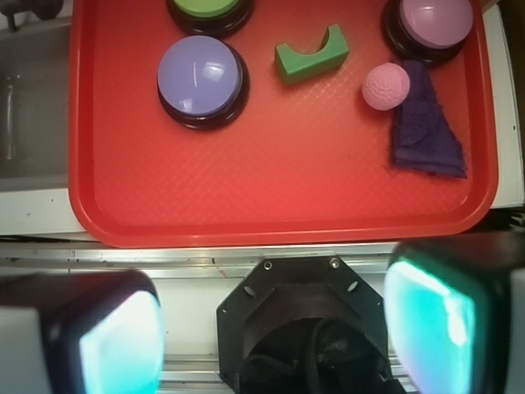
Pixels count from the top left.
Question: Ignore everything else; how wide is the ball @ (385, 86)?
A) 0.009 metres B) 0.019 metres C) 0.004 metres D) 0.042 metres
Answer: D

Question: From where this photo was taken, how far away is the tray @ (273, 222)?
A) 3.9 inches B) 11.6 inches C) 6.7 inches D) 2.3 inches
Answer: B

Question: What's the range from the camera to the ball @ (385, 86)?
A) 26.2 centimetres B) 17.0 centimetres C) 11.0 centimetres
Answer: A

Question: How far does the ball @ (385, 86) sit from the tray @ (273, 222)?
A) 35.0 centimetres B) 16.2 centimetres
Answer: B

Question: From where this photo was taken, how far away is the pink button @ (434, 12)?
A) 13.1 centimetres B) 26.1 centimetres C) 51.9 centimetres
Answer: B

